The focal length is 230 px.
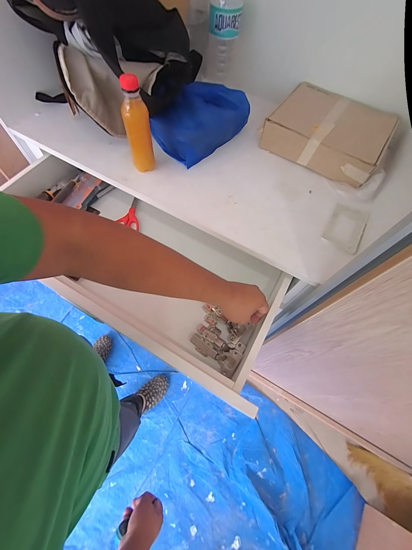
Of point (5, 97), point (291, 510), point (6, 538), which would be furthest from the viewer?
point (291, 510)

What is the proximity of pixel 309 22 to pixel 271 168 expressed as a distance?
345 mm

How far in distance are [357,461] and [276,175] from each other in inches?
53.67

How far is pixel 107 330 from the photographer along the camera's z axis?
50.97 inches

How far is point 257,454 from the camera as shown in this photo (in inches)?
42.18

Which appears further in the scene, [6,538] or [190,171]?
[190,171]

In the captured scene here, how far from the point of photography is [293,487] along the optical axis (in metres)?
1.025

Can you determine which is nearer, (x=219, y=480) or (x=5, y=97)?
(x=5, y=97)

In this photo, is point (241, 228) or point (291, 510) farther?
point (291, 510)

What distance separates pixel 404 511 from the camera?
3.323 ft

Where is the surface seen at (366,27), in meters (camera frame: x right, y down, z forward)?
(0.373, -0.576, 0.539)

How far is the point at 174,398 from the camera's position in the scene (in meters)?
1.169

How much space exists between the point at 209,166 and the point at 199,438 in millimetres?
1178

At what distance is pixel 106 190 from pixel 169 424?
1.076m

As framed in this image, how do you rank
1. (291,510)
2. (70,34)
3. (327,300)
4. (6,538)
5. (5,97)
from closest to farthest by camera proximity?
(6,538), (327,300), (70,34), (5,97), (291,510)

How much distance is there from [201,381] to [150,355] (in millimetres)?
955

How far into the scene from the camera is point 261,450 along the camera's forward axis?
3.552ft

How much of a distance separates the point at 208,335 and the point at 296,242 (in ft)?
0.866

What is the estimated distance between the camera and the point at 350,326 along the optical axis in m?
0.396

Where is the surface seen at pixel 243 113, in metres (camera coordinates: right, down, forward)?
(0.090, -0.388, 0.557)

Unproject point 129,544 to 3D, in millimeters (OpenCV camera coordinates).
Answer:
(-137, 482, 415)

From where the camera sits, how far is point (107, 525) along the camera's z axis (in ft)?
3.121

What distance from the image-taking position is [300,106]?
1.808ft
